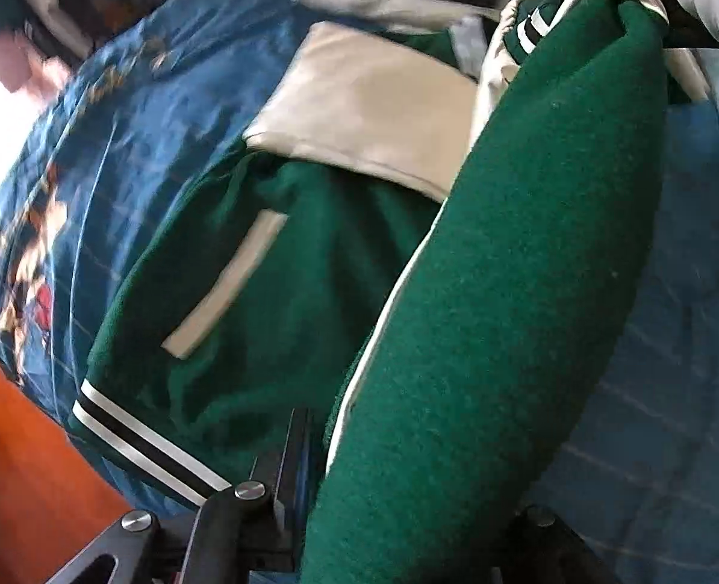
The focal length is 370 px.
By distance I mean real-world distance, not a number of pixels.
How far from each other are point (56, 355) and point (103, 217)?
16.4 centimetres

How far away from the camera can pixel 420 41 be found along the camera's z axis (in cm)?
40.9

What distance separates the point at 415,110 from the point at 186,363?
0.309 metres

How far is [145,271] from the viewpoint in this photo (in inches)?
11.40

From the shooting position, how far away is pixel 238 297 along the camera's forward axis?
0.291m

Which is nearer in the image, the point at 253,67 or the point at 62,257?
the point at 62,257

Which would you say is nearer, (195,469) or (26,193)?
(195,469)

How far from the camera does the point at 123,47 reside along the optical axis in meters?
0.477

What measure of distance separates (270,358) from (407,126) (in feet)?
0.796

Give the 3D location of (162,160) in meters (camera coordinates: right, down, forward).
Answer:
(-0.228, -0.161, 0.375)

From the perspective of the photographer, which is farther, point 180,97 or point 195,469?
point 180,97

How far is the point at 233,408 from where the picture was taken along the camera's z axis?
24.0 centimetres

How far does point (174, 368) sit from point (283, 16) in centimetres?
54.5

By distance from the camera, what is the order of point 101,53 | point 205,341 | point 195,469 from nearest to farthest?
point 195,469
point 205,341
point 101,53

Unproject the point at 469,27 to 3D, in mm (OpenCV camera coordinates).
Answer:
(151, -348, 379)

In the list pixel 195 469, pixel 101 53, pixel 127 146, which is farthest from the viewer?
pixel 101 53

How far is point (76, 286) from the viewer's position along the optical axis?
29.8 centimetres

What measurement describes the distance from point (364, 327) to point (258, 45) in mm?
451

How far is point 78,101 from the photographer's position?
434 mm

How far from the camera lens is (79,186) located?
380mm

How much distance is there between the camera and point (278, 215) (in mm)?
323

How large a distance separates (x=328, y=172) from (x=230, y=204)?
0.317 ft

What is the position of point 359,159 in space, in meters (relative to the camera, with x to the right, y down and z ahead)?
(0.002, -0.120, 0.319)
